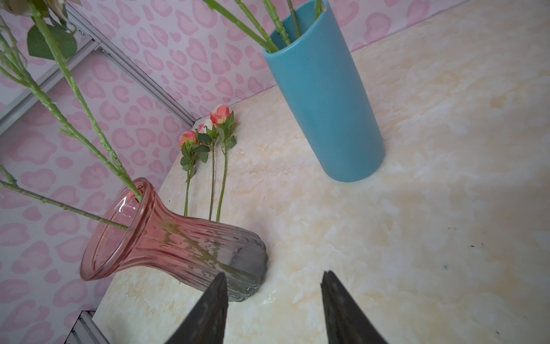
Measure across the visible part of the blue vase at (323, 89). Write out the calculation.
Physical size ~ 21.8 cm
Edge pixels: (289, 15), (365, 177)
Size in pixels = sqrt((365 - 289)**2 + (177 - 15)**2) = 179 px
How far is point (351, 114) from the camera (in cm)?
21.8
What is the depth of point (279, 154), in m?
0.438
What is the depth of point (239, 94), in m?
0.720
